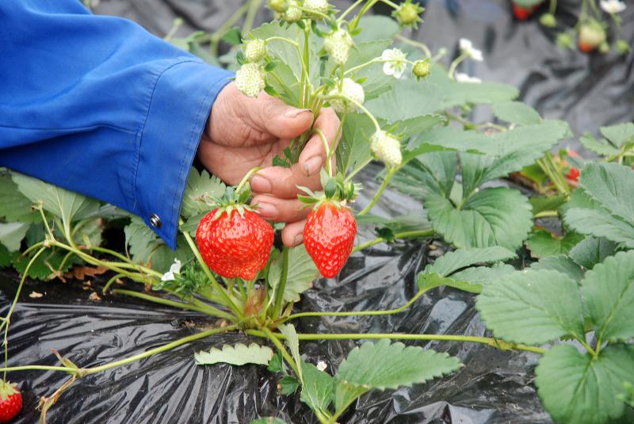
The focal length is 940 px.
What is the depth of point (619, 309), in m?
0.540
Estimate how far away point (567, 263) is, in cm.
64.7
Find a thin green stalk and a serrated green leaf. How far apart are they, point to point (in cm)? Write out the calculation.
Thin green stalk: at (409, 337), depth: about 63.9 cm
Serrated green leaf: at (388, 369), depth: about 55.9 cm
Gap across the image: about 2.2 cm
Depth gap = 63.9 - 55.9 = 8.0 cm
Straight-line distance = sqrt(gap across the image^2 + depth gap^2) = sqrt(2.2^2 + 8.0^2) = 8.3 cm
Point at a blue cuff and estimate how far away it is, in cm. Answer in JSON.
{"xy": [173, 142], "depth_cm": 68.5}
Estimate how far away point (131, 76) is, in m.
0.713
